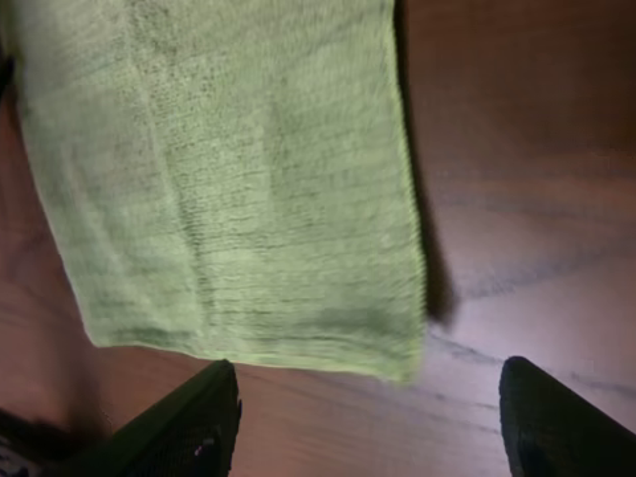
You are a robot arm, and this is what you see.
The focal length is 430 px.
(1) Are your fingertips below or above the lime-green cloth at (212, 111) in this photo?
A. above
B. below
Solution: B
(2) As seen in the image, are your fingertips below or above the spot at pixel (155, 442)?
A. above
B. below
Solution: A
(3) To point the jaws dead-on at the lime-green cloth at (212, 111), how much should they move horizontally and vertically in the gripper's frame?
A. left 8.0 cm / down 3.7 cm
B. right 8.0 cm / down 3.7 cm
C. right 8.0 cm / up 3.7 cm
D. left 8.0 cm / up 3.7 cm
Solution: D
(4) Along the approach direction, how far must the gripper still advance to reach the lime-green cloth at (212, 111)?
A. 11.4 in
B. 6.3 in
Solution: B
